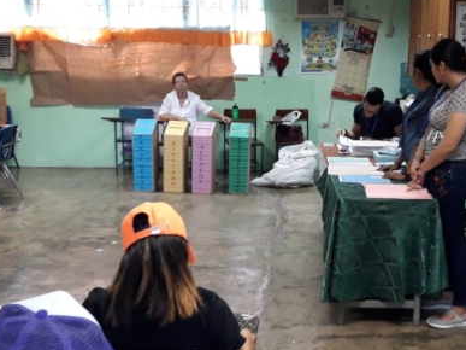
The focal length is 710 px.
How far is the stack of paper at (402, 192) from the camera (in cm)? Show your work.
Edge pixels: (364, 190), (428, 192)
True size ~ 34.5 cm
Size in pixels = sqrt((428 - 364)**2 + (192 - 190)**2) = 64 px
Distance from the camera = focal length * true size / size in pixels = 710 * 34.5 / 64 = 382.7 cm
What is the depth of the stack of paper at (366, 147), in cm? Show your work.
Edge pixels: (338, 142), (396, 147)
True size ~ 43.4 cm
Size in pixels = sqrt((396 - 338)**2 + (147 - 142)**2) = 58 px
Distance from the camera = focal length * true size / size in pixels = 710 * 43.4 / 58 = 531.3 cm
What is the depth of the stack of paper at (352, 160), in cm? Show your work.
Edge pixels: (327, 159), (370, 161)
True size ~ 29.2 cm
Size in pixels = sqrt((370 - 327)**2 + (161 - 159)**2) = 43 px
Distance from the camera = focal length * true size / size in pixels = 710 * 29.2 / 43 = 482.1 cm
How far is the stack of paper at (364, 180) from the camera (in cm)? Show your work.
Edge pixels: (338, 180), (390, 180)
True size ~ 30.1 cm
Size in pixels = 390 - 338 = 52 px
Distance from the camera = focal length * true size / size in pixels = 710 * 30.1 / 52 = 411.0 cm
